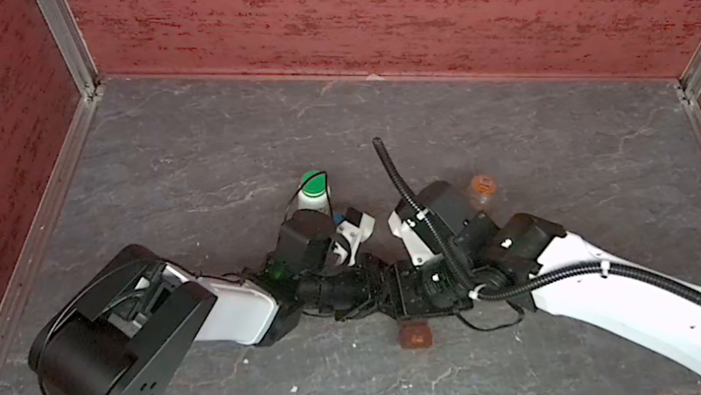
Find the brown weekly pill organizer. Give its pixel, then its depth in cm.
(417, 335), 86.5 cm
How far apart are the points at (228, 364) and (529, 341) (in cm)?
43.0
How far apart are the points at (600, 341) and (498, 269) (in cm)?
42.0
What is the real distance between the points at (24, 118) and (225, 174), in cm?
34.3
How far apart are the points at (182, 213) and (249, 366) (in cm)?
29.3
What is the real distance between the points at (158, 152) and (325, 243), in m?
0.496
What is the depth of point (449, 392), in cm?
86.7
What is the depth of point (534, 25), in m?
1.162
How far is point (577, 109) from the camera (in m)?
1.193
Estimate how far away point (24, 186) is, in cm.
106.2
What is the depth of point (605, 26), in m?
1.170
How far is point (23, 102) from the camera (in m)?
1.059
